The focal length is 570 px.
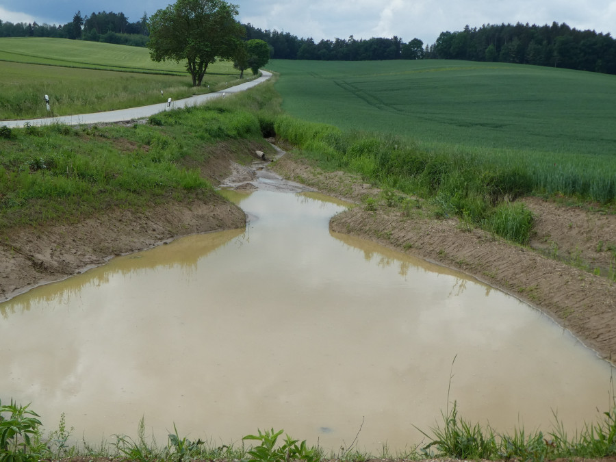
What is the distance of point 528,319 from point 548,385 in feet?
7.69

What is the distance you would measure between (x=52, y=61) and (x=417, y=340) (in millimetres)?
71330

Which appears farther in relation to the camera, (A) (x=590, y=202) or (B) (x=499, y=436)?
(A) (x=590, y=202)

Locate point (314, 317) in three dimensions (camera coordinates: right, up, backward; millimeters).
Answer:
(98, -1358, -8962)

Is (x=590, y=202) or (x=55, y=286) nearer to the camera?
(x=55, y=286)

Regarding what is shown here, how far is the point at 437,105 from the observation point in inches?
1858

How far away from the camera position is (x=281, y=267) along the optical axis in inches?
453

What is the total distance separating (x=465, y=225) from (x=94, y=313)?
8.46 meters

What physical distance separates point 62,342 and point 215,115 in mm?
19552

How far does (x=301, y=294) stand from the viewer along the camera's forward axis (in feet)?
32.8

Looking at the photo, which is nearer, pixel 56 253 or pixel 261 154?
pixel 56 253

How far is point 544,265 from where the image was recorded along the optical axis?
10877mm

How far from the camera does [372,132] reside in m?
24.7

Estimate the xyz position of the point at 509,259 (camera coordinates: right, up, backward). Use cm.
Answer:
(397, -55, -1150)

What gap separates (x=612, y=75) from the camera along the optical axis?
80.1 m

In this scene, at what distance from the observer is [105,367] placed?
6952 mm

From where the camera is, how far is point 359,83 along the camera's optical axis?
2732 inches

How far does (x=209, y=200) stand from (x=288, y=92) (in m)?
41.8

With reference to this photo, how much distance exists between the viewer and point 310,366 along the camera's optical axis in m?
7.31

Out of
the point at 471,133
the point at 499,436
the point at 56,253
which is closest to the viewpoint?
the point at 499,436

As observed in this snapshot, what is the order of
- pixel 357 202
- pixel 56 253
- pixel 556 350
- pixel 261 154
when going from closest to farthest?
pixel 556 350 → pixel 56 253 → pixel 357 202 → pixel 261 154

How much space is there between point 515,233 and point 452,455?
382 inches

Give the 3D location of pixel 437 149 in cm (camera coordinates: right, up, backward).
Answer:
(447, 282, -2005)
